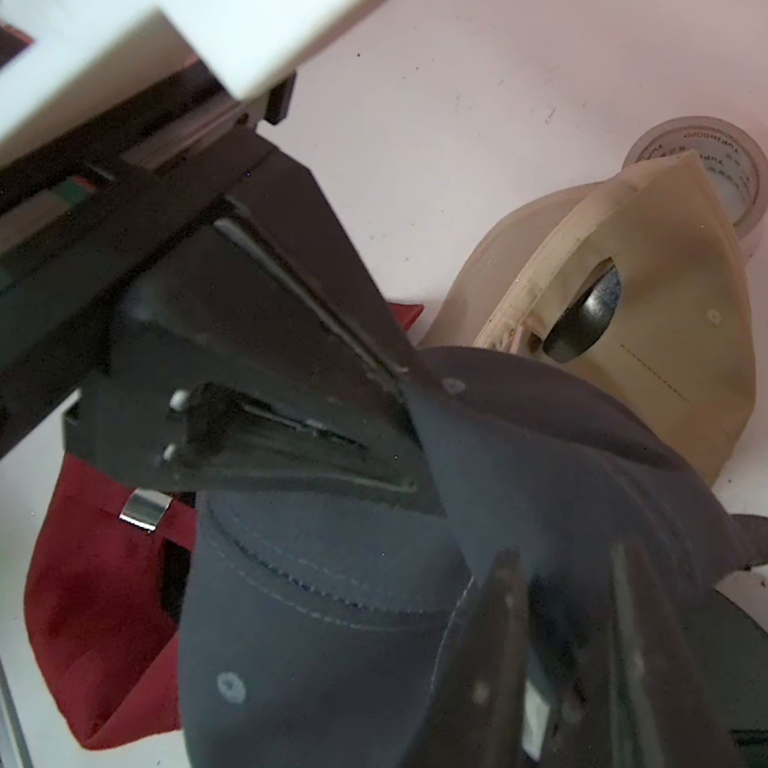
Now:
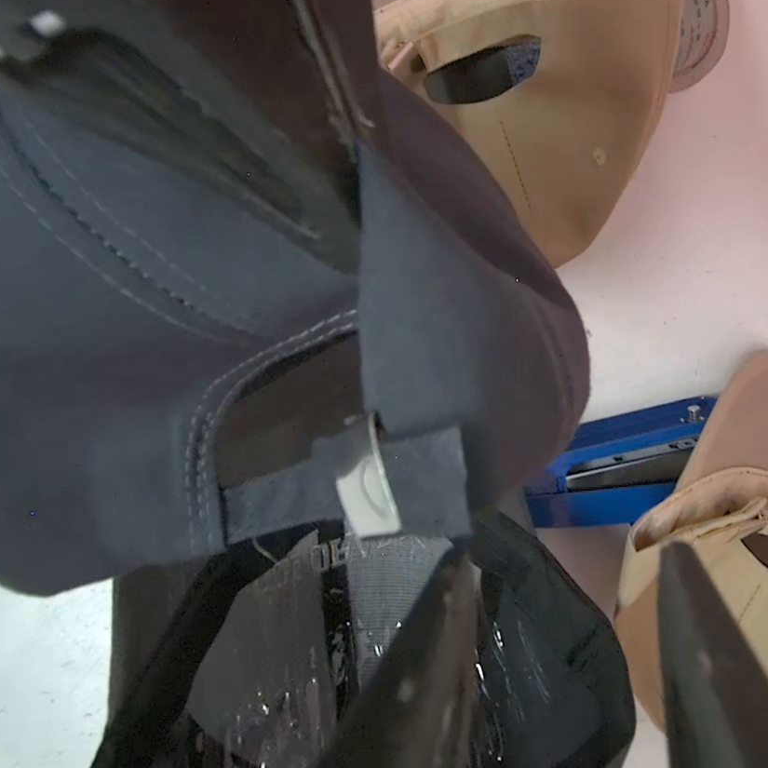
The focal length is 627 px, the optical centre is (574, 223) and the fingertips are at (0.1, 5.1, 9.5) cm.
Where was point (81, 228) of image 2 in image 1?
[273, 574]
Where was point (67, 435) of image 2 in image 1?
out of view
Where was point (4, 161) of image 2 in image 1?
[219, 545]
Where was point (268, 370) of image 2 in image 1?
[461, 644]
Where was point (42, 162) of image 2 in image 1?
[239, 534]
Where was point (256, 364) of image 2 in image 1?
[450, 644]
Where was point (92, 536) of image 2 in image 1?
out of view
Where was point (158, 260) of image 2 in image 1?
[327, 576]
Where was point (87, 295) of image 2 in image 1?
[293, 629]
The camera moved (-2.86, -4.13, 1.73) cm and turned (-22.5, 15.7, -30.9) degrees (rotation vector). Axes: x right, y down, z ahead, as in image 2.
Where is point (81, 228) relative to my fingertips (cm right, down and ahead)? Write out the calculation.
In image 1: (273, 574)
Lens distortion: small, but non-square pixels can throw off triangulation
Estimated depth ≈ 12.2 cm
Right of the camera = (x − centre x) × depth ÷ focal length = (81 − 574) × 12.2 ÷ 627 = -9.6 cm
Down from the camera = (y − centre y) × depth ÷ focal length = (228 − 223) × 12.2 ÷ 627 = 0.1 cm
Offset = (right, down, depth) − fingertips = (-9.6, 0.1, 12.2) − (0.1, 5.1, 9.5) = (-9.7, -5.0, 2.7) cm
Would the fingertips close on that exact spot? no
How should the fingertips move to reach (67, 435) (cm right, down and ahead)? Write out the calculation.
In image 1: out of view, so can't triangulate
Estimated depth ≈ 15.2 cm
Right of the camera ≈ -12.3 cm
Down from the camera ≈ 4.8 cm
Offset = (right, down, depth) − fingertips = (-12.3, 4.8, 15.2) − (0.1, 5.1, 9.5) = (-12.4, -0.3, 5.7) cm
Would the fingertips close on that exact spot? no
